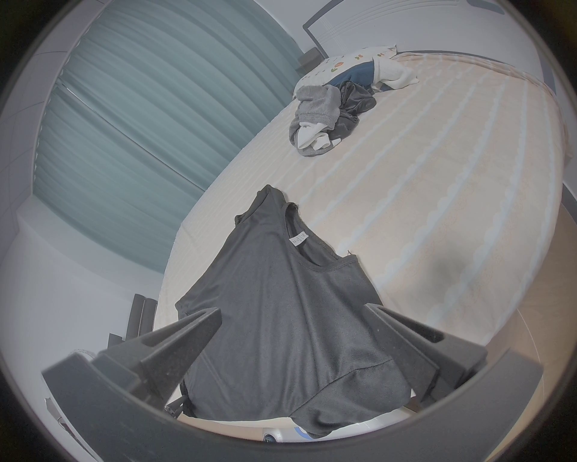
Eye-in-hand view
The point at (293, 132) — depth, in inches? The range from the camera to the point at (293, 132) is 17.7 inches.
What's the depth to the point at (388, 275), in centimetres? The point at (388, 275) sits 17.1 centimetres from the camera.
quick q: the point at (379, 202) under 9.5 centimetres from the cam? Nope
